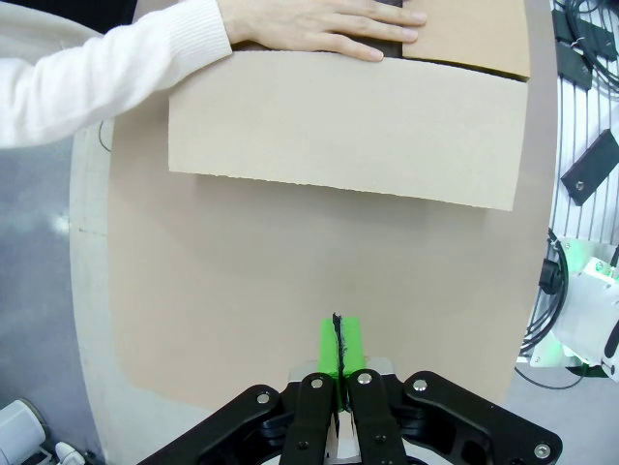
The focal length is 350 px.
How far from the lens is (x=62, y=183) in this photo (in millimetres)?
1526

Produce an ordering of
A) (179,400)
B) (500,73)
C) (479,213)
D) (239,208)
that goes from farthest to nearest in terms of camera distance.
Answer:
(179,400) > (239,208) > (479,213) > (500,73)

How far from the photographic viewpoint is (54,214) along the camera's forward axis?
1567 mm

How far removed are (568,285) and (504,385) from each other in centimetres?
21.8

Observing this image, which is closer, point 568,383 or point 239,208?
point 239,208

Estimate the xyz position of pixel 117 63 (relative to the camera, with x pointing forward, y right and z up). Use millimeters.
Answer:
(249, -166, 152)

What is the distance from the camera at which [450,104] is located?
267mm

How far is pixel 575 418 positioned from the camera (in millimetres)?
590

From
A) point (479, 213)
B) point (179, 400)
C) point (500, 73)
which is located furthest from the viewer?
point (179, 400)

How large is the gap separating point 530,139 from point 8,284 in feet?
8.967

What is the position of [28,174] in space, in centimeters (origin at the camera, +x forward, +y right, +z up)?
(158.1, -164.8, 36.7)

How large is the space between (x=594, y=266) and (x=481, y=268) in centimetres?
29.1

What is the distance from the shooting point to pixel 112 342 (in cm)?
159.6

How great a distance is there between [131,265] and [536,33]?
638 millimetres

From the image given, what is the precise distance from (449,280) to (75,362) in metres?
2.147

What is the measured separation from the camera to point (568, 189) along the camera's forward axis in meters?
0.468

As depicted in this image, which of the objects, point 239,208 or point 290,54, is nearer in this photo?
point 290,54

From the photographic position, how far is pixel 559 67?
17.11 inches

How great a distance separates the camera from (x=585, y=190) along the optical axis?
1.489 feet

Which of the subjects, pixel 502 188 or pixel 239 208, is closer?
pixel 502 188

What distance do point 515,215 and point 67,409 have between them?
265.8 cm

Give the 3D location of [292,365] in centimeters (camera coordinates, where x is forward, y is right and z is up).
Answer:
(44.2, -2.0, -16.9)

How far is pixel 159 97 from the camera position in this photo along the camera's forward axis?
418 millimetres
